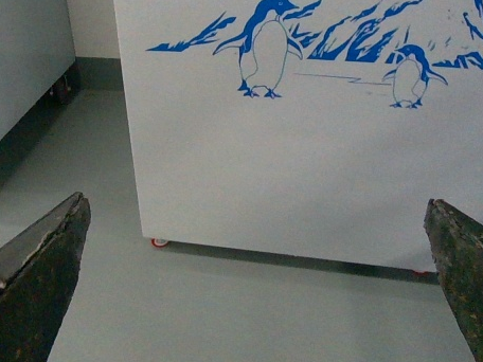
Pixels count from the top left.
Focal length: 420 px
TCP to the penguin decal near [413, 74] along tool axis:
35.9 centimetres
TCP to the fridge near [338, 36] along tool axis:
37.3 centimetres
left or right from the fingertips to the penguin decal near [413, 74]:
Right
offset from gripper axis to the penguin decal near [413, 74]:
Right 21.0 centimetres, down 12.0 centimetres
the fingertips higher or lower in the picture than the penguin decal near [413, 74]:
Lower
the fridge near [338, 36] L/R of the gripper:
Right
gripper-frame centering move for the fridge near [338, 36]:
Right 12.3 centimetres, down 8.1 centimetres
